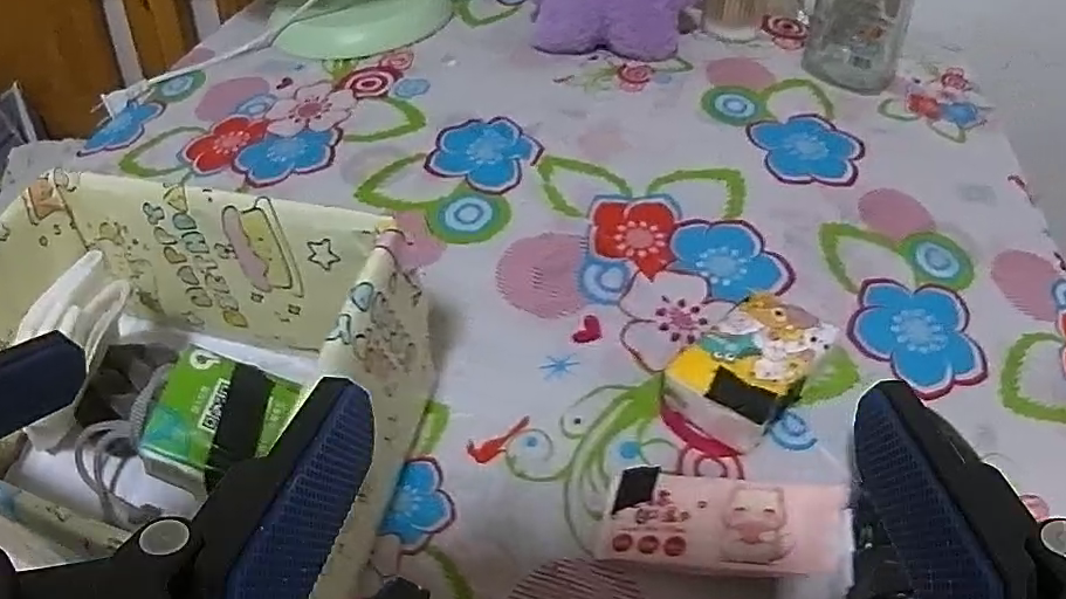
If a horizontal line swept up the image from its bottom edge, which would it touch first, the yellow cartoon tissue pack near (744, 370) or the pink tissue pack near (744, 529)?
Answer: the pink tissue pack
If the picture were flipped upside down, would the pink tissue pack near (744, 529) be above the yellow cartoon tissue pack near (744, 370)?
Answer: yes
Pushing the pink tissue pack near (744, 529) leftward: does that bring it nearer the image centre?
Answer: yes
